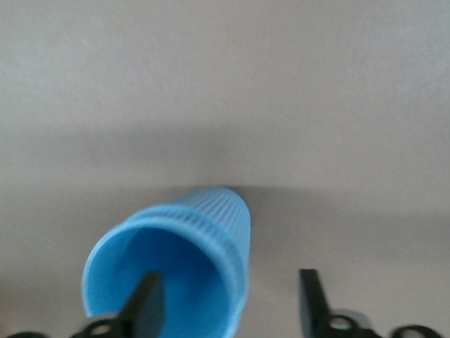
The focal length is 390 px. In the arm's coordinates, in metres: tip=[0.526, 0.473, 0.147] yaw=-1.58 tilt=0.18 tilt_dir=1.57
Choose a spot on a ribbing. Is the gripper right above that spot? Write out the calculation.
Ribbing: pixel (218, 216)
Going straight down, the gripper lands at: (275, 196)
Error right in the image ≈ -0.024 m
Error up in the image ≈ 0.009 m (measured in the arm's xy plane; from this camera angle, the point appears below the landing spot)
Image right, in the arm's axes = (cos(yaw), sin(yaw)) = (cos(-1.58), sin(-1.58)) = (-0.009, -1.000)
Image up, in the arm's axes = (-sin(yaw), cos(yaw)) = (1.000, -0.009)
Move = error right * image right + error up * image up = -0.024 * (-0.009, -1.000) + 0.009 * (1.000, -0.009) = (0.009, 0.024) m
Goal = tip + move = (0.526, 0.473) + (0.009, 0.024) = (0.535, 0.497) m
Length of the move = sqrt(0.009^2 + 0.024^2) = 0.026 m
Lined up (within 0.02 m)? 0.026 >= 0.02, so no
